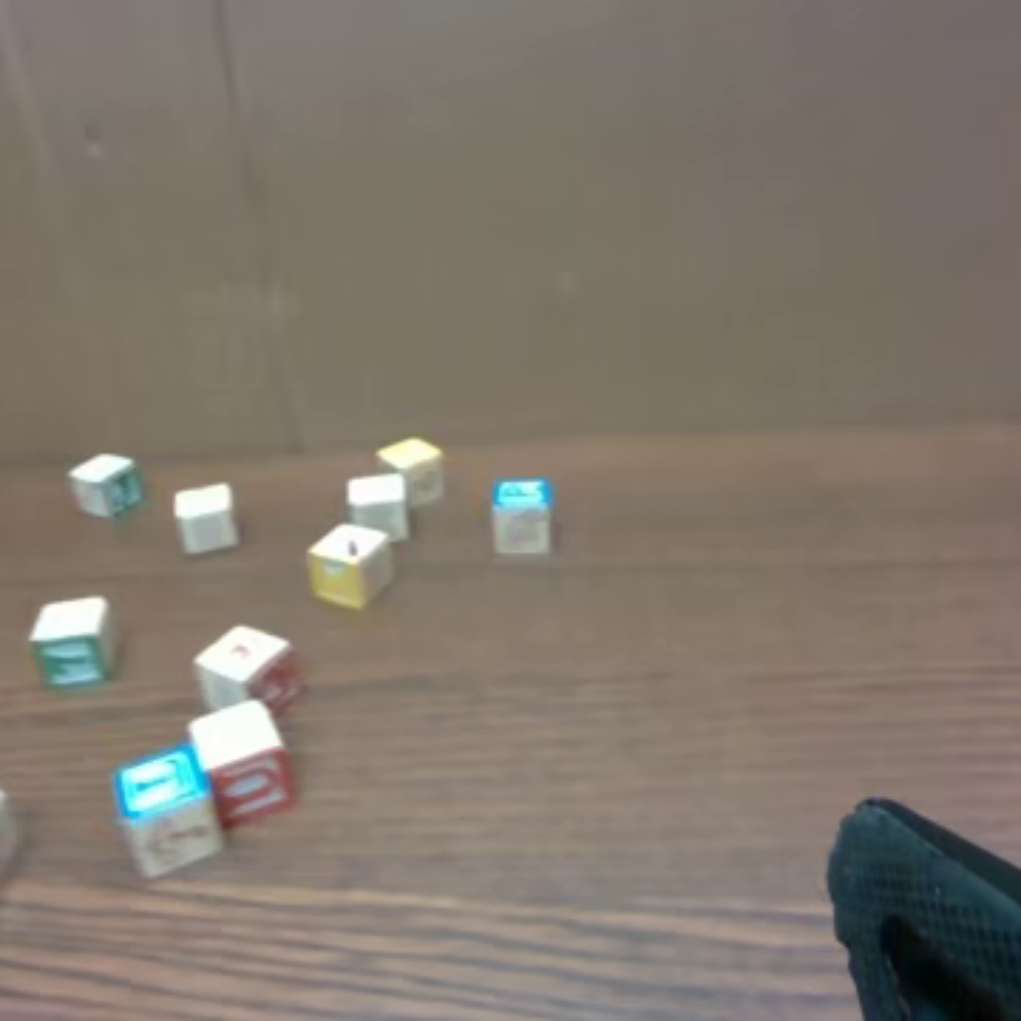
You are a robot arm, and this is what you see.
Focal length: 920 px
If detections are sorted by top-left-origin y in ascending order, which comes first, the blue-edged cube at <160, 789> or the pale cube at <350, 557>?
The pale cube.
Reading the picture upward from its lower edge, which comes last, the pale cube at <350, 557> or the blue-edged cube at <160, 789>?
The pale cube.
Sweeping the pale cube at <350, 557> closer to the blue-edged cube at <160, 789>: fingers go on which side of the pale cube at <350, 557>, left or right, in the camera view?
Right.
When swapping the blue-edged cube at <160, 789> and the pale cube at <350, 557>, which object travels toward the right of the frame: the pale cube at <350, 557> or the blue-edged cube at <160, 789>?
The blue-edged cube.
